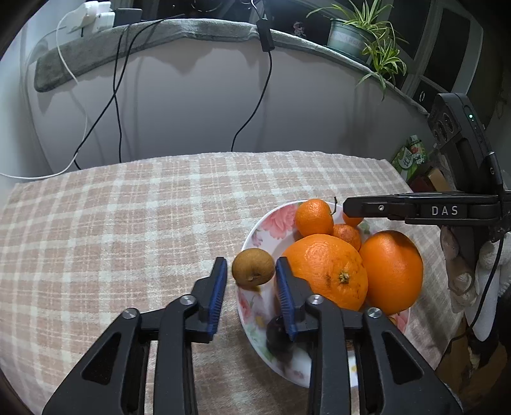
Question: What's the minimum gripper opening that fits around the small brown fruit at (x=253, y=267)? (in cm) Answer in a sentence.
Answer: From the image, the width of the small brown fruit at (x=253, y=267) is estimated at 2.6 centimeters.

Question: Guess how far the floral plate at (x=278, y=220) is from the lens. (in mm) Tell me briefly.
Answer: The floral plate at (x=278, y=220) sits 177 millimeters from the camera.

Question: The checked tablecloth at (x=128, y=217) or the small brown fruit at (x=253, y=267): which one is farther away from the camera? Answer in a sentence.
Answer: Comparing the checked tablecloth at (x=128, y=217) with the small brown fruit at (x=253, y=267), the object at greater depth is the checked tablecloth.

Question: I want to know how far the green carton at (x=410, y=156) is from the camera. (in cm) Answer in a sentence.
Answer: Seen from the camera, the green carton at (x=410, y=156) lies at a depth of 59.3 centimeters.

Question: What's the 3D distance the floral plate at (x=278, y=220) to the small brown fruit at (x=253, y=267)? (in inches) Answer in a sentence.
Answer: A straight line from the floral plate at (x=278, y=220) to the small brown fruit at (x=253, y=267) would be 2.9 inches long.

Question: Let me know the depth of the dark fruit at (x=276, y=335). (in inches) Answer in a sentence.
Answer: The estimated depth of the dark fruit at (x=276, y=335) from the camera is 4.0 inches.

